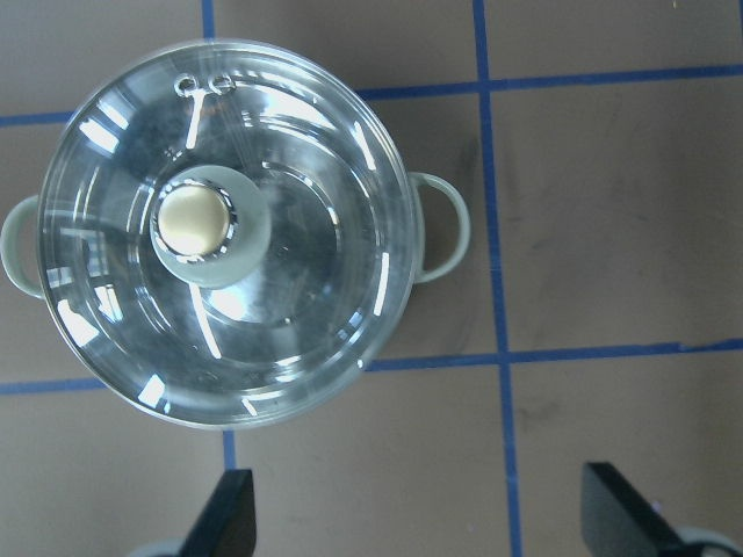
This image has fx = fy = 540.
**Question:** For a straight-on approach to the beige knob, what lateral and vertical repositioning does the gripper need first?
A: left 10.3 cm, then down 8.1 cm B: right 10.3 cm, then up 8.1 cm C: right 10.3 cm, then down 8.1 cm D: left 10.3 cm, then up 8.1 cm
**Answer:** D: left 10.3 cm, then up 8.1 cm

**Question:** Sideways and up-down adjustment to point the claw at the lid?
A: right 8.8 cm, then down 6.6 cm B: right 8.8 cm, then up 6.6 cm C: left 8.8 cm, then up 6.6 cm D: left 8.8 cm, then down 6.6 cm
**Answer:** C: left 8.8 cm, then up 6.6 cm

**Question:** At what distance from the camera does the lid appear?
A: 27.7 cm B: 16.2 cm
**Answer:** A: 27.7 cm

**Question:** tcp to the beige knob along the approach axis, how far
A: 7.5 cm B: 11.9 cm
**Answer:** B: 11.9 cm

